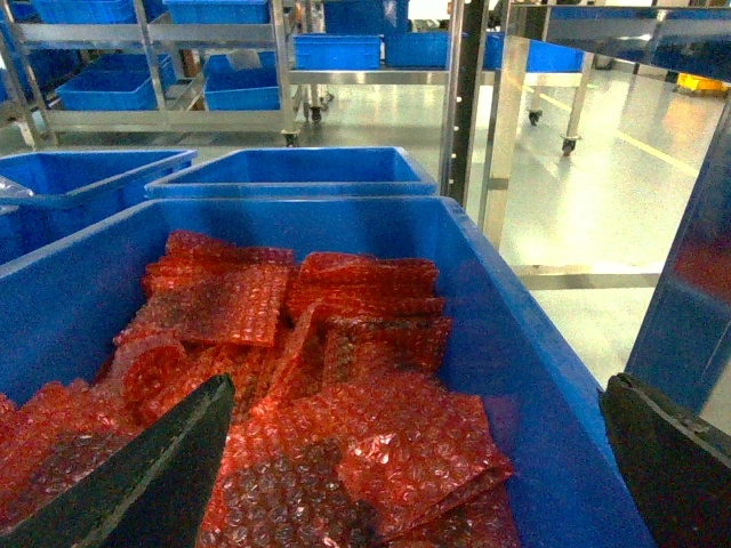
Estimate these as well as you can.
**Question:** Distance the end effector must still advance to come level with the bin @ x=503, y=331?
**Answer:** Around 14.1 cm

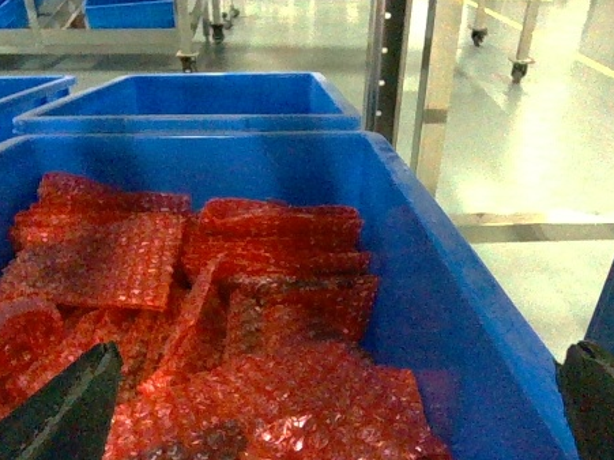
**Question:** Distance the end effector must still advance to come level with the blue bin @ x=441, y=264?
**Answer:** Around 14.5 cm

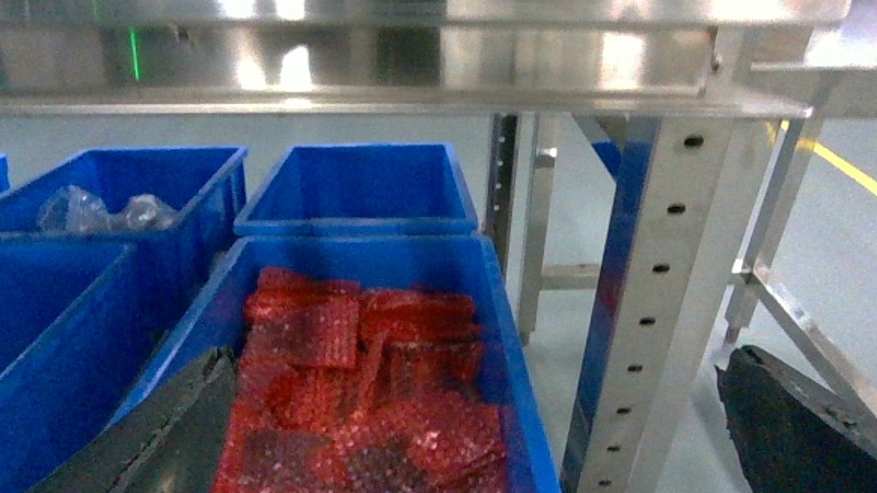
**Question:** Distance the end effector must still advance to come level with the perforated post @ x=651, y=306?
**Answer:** Around 28.2 cm

